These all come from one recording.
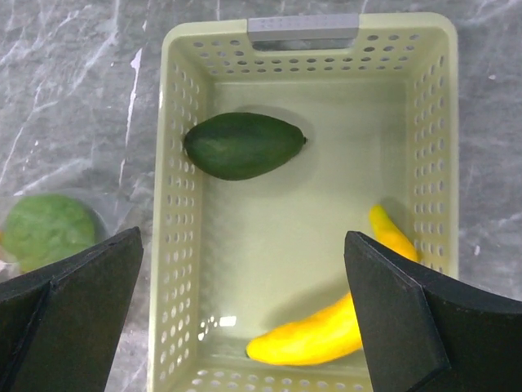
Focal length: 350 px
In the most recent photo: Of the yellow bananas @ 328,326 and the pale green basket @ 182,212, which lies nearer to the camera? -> the yellow bananas
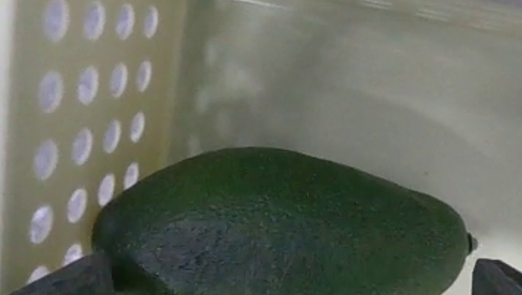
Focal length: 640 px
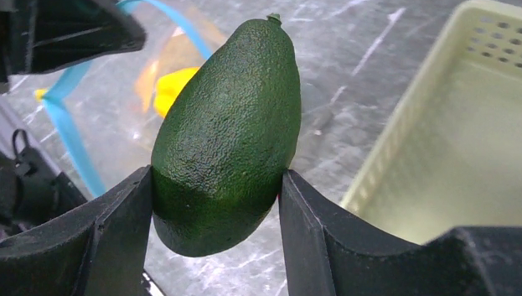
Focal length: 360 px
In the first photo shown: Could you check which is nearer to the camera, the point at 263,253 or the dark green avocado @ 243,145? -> the dark green avocado @ 243,145
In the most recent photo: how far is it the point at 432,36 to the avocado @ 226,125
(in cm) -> 36.1 cm
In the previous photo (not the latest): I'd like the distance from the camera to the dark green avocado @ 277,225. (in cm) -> 15.2 cm
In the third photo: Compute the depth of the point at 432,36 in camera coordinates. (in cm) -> 40.7 cm
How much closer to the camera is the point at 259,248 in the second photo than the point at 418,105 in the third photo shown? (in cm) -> 22.1 cm
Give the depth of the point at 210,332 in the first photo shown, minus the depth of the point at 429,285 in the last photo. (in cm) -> 28.5 cm
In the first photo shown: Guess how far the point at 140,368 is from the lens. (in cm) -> 34.0 cm
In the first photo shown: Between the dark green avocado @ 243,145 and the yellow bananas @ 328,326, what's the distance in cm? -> 15.0 cm
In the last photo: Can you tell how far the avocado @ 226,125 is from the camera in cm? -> 12.9 cm
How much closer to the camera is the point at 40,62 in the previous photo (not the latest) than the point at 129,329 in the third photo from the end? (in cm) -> 20.9 cm
